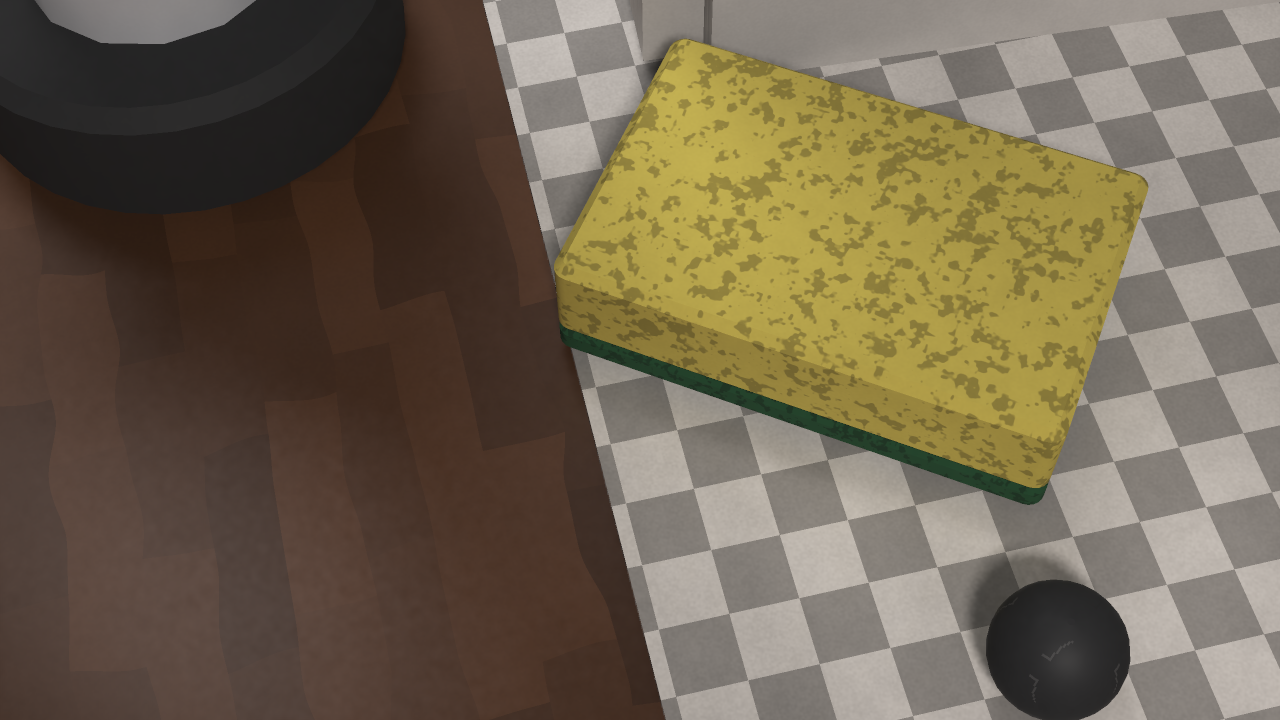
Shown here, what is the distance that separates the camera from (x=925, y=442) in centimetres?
34.4

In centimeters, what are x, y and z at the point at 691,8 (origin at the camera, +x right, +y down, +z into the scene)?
(1.1, -7.8, 39.6)

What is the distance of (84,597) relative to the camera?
0.34 metres

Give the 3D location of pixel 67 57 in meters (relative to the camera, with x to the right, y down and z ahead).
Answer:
(-0.120, -0.063, 0.372)

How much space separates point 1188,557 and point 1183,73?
0.12m

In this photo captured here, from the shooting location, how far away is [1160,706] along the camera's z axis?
1.073 ft

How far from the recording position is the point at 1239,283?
0.38m

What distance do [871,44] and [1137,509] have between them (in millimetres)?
125

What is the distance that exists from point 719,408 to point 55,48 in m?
0.16

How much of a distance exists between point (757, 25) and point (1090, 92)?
7.9cm

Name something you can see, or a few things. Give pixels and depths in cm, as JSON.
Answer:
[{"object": "ball", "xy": [1058, 650], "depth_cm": 30.7}]

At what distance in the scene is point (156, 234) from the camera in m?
0.39

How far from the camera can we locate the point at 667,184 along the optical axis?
358mm

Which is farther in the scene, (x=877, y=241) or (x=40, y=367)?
(x=40, y=367)

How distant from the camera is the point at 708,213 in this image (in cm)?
35.4

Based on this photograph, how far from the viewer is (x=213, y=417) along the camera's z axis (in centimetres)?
36.5

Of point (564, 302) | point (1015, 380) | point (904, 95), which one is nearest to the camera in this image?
point (1015, 380)

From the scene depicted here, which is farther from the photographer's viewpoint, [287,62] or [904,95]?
[904,95]
